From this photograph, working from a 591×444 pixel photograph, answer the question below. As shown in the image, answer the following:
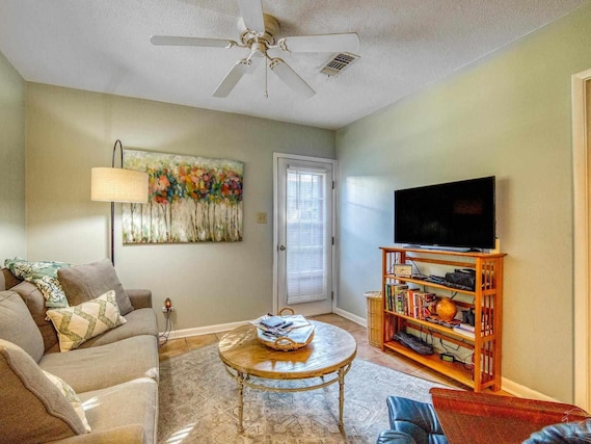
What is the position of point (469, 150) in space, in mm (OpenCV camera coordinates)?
(1464, -603, 2455)

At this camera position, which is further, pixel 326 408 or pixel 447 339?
pixel 447 339

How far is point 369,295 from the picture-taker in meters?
3.05

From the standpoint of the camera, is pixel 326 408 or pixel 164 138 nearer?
pixel 326 408

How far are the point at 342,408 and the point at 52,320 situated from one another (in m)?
1.91

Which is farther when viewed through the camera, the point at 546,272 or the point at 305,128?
the point at 305,128

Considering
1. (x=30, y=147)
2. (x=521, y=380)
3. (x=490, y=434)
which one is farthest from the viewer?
(x=30, y=147)

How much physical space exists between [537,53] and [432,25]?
76 centimetres

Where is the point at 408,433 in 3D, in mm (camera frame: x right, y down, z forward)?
(414, 774, 1065)

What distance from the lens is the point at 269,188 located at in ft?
11.9

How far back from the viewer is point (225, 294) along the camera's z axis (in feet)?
11.1

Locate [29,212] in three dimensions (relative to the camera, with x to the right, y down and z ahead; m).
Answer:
(-2.46, -0.09, 2.58)

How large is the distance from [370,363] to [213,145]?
282cm

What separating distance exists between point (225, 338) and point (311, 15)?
2.21 metres

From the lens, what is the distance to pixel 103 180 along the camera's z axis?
7.75 ft

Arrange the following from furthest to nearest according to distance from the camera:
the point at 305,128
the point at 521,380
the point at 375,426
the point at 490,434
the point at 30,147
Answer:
1. the point at 305,128
2. the point at 30,147
3. the point at 521,380
4. the point at 375,426
5. the point at 490,434

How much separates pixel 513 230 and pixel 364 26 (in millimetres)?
1810

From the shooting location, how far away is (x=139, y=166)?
9.68ft

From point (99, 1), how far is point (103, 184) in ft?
4.22

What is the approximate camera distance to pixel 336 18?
1.88m

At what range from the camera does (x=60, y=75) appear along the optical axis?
2.50 metres

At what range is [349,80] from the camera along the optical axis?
270 cm

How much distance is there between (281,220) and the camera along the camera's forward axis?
146 inches
